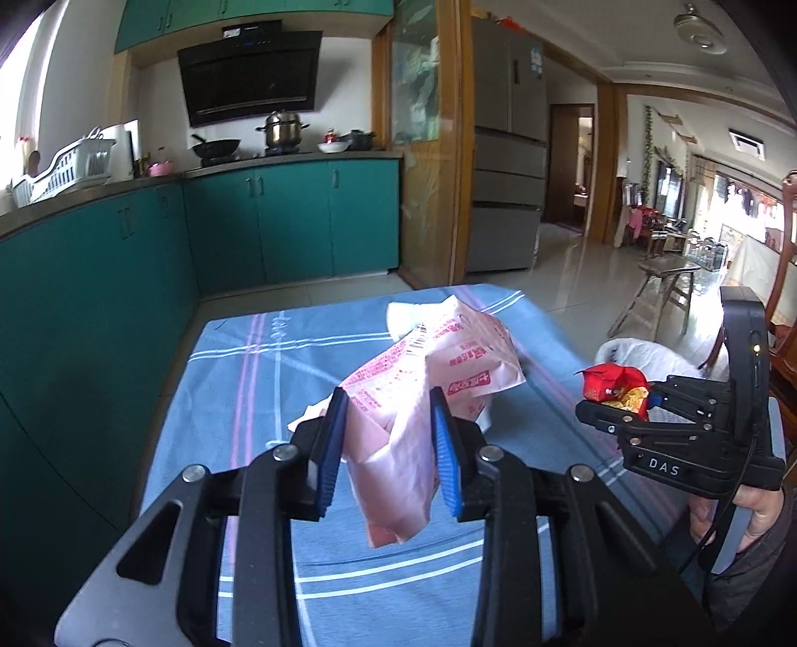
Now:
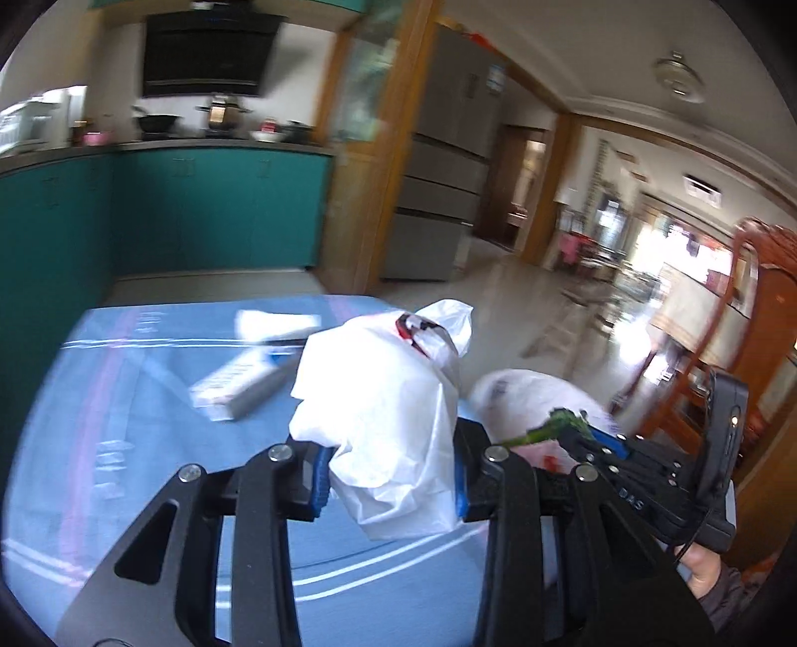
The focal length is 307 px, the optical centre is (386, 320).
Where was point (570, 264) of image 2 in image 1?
[638, 238]
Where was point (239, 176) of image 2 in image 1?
[312, 188]
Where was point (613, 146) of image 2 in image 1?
[658, 110]
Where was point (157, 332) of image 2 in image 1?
[294, 335]
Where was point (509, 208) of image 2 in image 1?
[574, 189]
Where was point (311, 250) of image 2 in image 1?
[396, 252]
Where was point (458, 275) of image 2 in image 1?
[535, 262]
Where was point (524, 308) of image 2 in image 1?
[603, 288]
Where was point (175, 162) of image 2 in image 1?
[245, 182]
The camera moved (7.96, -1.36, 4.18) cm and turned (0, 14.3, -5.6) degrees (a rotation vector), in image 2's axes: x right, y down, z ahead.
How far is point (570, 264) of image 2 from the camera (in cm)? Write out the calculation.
Match in image 1: (638, 238)
Lens distortion: too large to triangulate
Depth by eye ≈ 358.4 cm
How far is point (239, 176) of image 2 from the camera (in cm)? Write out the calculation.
Match in image 1: (312, 188)
Lens distortion: too large to triangulate
Depth by eye ≈ 138.3 cm
